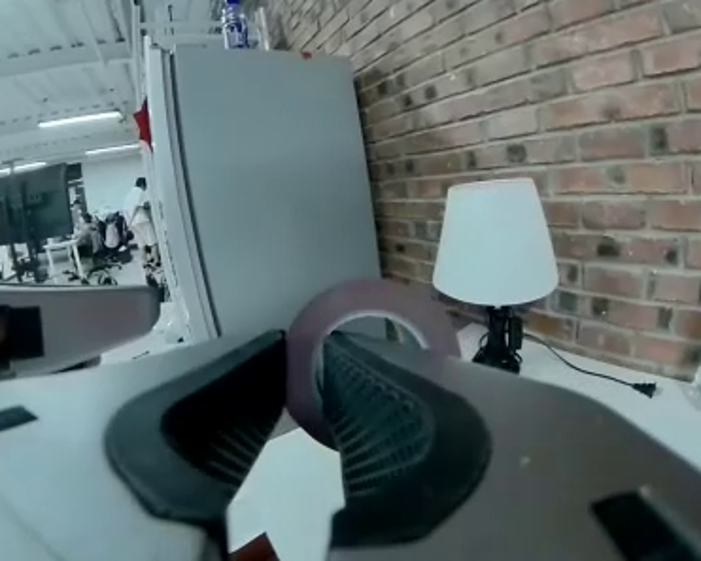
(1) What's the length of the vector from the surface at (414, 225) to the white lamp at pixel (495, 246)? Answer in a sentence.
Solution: The distance of the surface at (414, 225) from the white lamp at pixel (495, 246) is about 386 mm.
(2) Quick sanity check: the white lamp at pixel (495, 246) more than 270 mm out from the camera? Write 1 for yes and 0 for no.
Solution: 1
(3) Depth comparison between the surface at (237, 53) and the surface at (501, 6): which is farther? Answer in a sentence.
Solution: Comparing the surface at (501, 6) and the surface at (237, 53), the more distant object is the surface at (237, 53).
